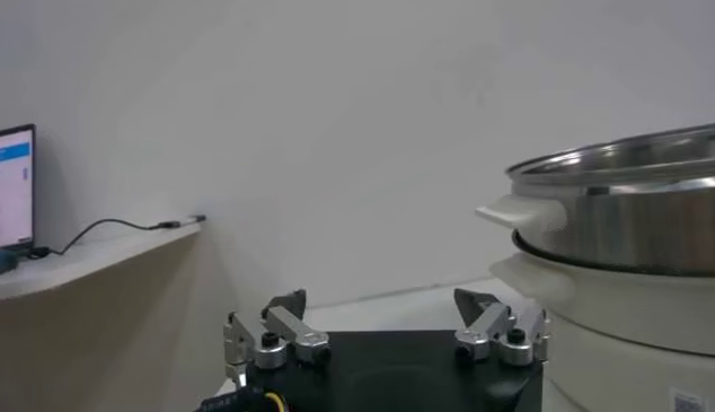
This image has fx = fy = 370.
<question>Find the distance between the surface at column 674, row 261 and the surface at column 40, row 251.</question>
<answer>roughly 32.4 inches</answer>
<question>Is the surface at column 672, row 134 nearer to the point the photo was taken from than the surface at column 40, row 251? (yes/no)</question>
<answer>yes</answer>
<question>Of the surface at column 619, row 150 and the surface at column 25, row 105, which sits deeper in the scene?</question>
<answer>the surface at column 25, row 105</answer>
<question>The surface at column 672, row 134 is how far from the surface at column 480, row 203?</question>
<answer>roughly 11.7 inches</answer>
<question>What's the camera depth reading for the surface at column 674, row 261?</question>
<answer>roughly 9.0 inches</answer>
